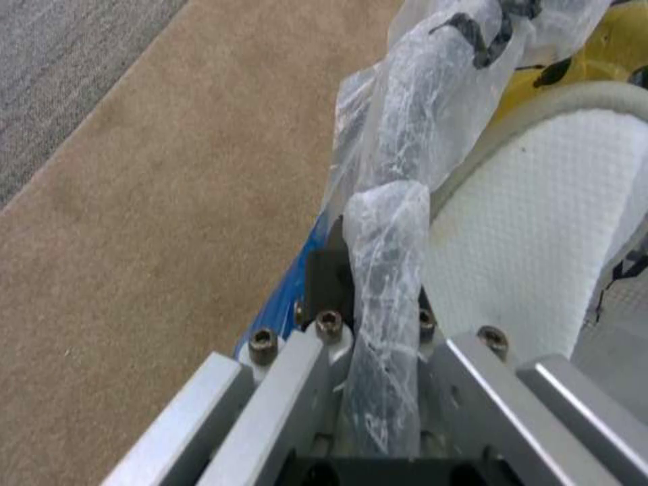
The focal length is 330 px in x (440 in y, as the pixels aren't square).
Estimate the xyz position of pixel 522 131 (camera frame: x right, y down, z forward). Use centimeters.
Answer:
(8.2, -3.6, 13.8)

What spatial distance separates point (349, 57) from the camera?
0.559 meters

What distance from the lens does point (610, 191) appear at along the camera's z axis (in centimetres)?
13.1

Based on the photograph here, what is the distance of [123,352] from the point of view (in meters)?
0.345

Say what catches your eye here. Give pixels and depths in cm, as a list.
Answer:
- slipper (534, 237): 14.3 cm

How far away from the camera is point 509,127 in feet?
0.451

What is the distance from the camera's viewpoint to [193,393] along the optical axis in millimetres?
74

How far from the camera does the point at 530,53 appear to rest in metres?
0.103

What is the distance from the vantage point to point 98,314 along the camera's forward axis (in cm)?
35.6

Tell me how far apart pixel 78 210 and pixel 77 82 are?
0.172 m

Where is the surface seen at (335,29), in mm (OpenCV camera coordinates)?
(16, -287, 582)

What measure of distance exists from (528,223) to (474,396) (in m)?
0.093

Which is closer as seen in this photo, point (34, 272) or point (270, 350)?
point (270, 350)

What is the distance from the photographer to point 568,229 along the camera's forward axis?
0.137m

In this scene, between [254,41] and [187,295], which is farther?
[254,41]

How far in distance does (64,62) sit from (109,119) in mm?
119

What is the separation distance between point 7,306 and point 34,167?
144mm

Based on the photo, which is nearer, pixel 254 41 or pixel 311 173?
pixel 311 173
